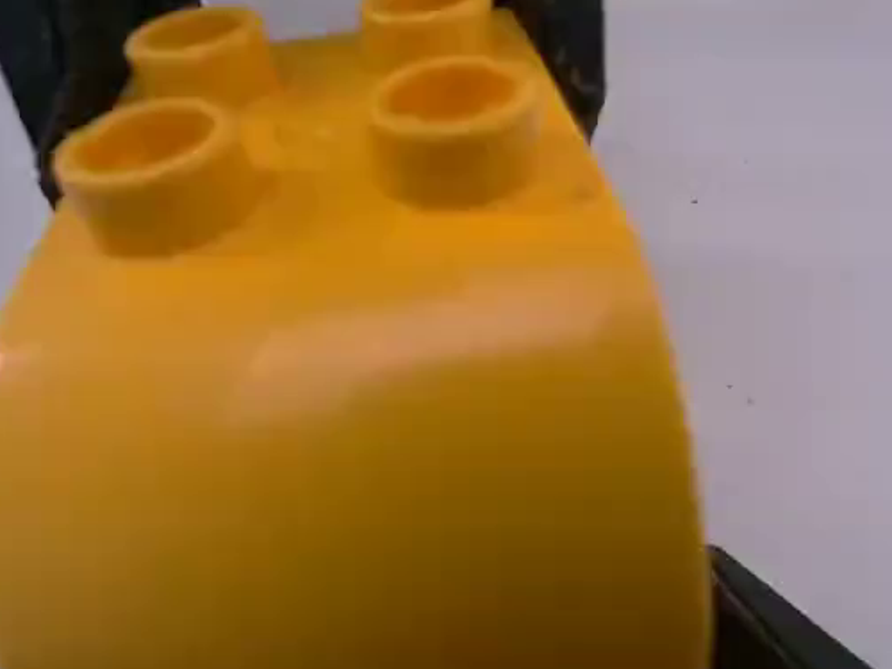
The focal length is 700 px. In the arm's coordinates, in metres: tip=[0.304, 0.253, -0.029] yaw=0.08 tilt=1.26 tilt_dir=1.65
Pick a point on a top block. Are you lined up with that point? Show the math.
Top block: at (334, 486)
Going straight down, the gripper lands at: (476, 589)
Error right in the picture ≈ -0.007 m
Error up in the picture ≈ -0.024 m, ignoring height (the point only appears above the landing spot because of the viewpoint)
Picture right, in the arm's axes = (cos(yaw), sin(yaw)) = (cos(0.08), sin(0.08)) = (0.997, 0.080)
Picture up, in the arm's axes = (-sin(yaw), cos(yaw)) = (-0.080, 0.997)
Move = error right · picture right + error up · picture up = -0.007 · (0.997, 0.080) + (-0.024) · (-0.080, 0.997) = (-0.005, -0.024) m
Goal = tip + move = (0.304, 0.253) + (-0.005, -0.024) = (0.299, 0.229) m
Distance to move = √((-0.005)² + (-0.024)²) = 0.025 m
Lined up (within 0.02 m)? 0.025 ≥ 0.02, so no
